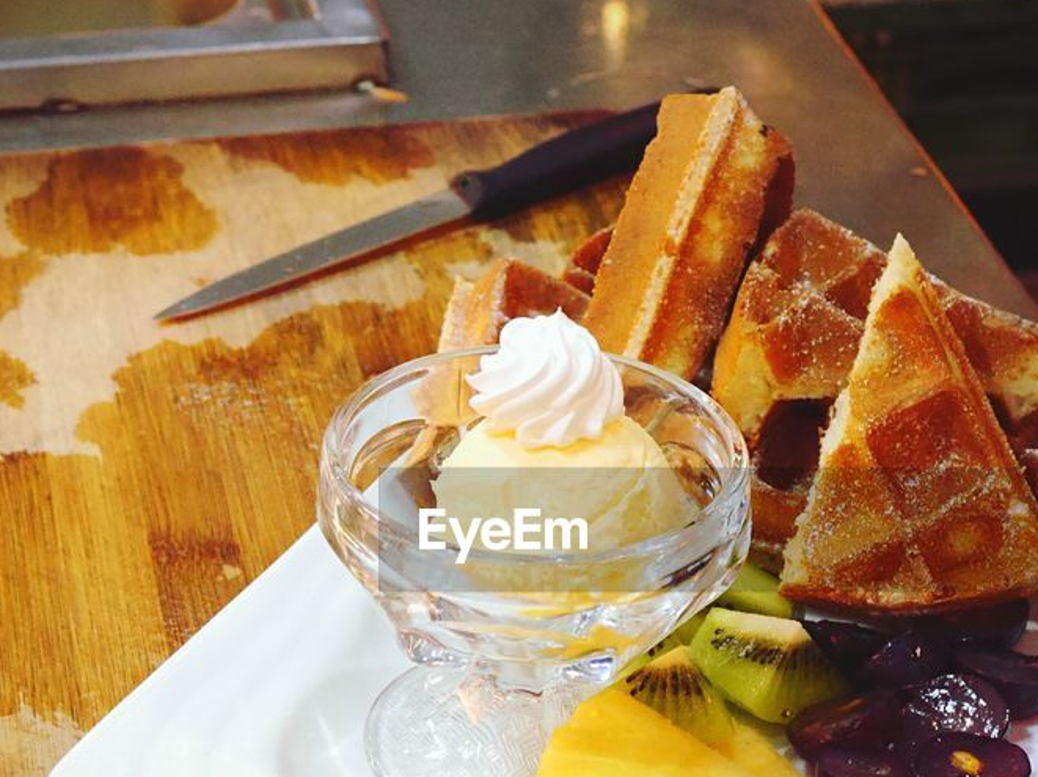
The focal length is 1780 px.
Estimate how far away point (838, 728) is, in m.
0.412
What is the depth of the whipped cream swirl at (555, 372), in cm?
42.1
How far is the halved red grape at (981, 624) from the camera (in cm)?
46.4
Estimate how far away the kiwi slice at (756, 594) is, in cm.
47.3
